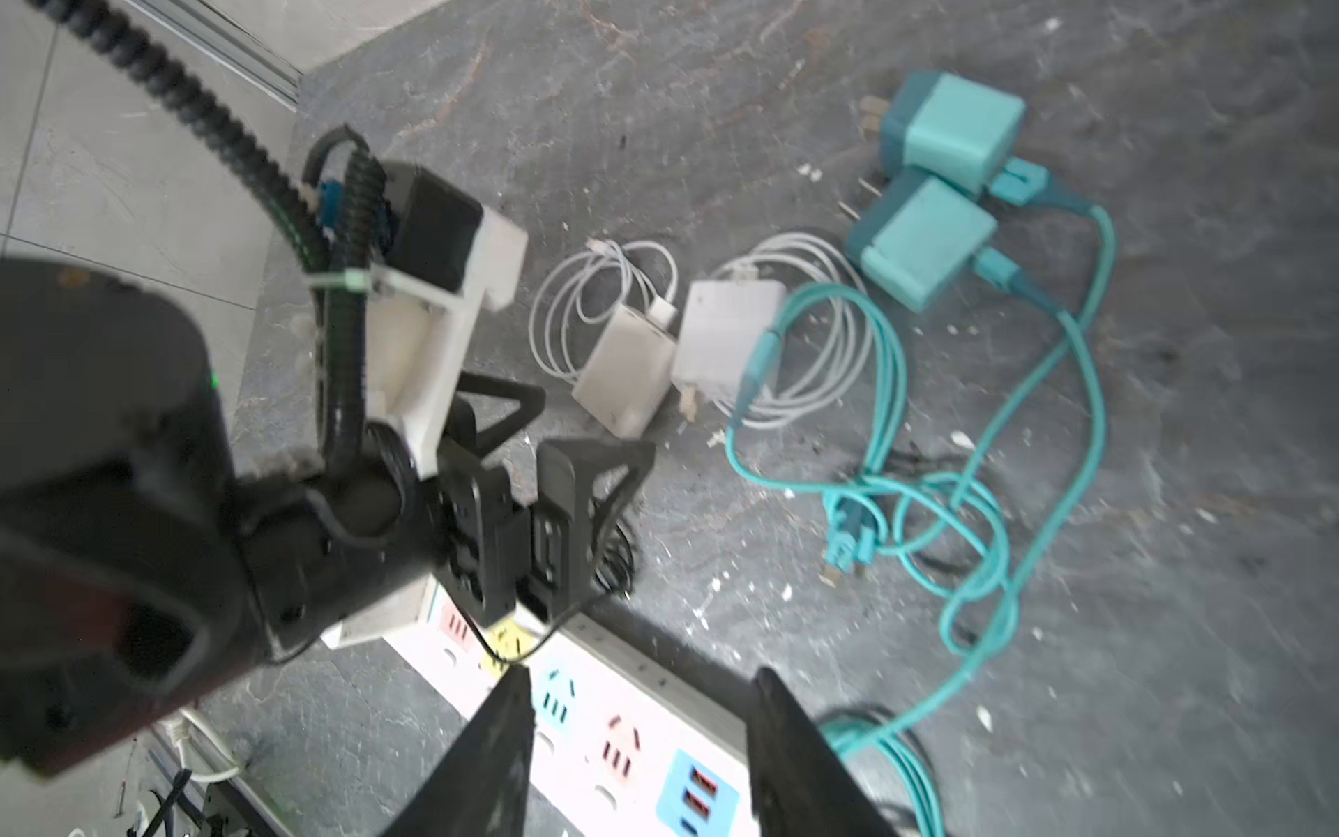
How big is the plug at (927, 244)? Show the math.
Actual size ≈ 4.5 cm
Edge pixels: (878, 200), (959, 273)
Size in the image = √((959 - 878)² + (273 - 200)²) = 109 px
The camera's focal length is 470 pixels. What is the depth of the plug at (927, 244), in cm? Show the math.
Depth = focal length · actual size / size in the image = 470 · 4.5 / 109 = 19.4 cm
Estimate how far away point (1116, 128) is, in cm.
19.3
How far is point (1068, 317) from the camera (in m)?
0.181
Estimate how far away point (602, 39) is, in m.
0.338
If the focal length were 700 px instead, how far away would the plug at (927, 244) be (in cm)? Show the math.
Depth = focal length · actual size / size in the image = 700 · 4.5 / 109 = 28.9 cm
